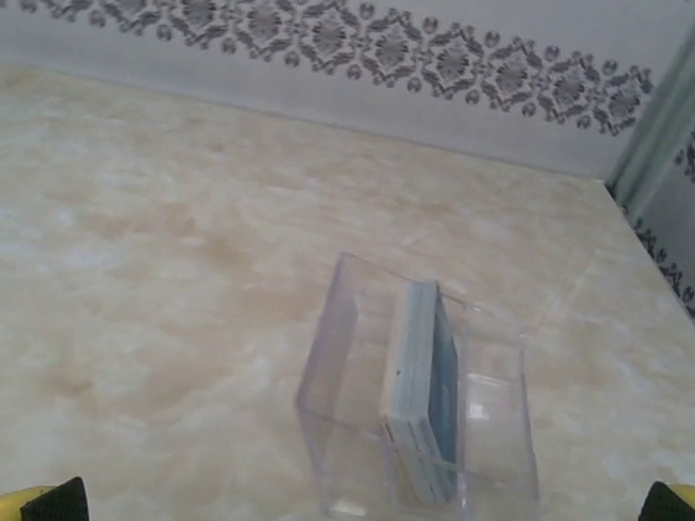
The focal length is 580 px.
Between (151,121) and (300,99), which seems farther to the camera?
(300,99)

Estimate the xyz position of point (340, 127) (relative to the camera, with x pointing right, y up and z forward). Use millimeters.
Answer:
(-6, 130, 575)

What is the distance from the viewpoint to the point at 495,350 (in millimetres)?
344

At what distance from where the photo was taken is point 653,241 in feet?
1.862

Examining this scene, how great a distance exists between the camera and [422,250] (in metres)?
0.417

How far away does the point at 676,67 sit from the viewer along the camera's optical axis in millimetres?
546

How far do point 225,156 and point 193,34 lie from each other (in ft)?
0.498

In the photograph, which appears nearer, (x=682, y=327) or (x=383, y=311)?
(x=383, y=311)

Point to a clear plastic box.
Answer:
[345,438]

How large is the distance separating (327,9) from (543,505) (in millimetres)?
446

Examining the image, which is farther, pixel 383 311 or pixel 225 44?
pixel 225 44

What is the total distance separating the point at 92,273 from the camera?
32.9cm

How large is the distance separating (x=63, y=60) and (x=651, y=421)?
56.8 centimetres

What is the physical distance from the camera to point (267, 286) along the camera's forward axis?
35.0cm

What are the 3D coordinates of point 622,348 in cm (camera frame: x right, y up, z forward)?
(18.2, -5.8, 37.2)

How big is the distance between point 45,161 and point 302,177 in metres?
0.185

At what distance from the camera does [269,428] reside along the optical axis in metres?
0.268

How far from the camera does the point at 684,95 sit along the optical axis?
545mm
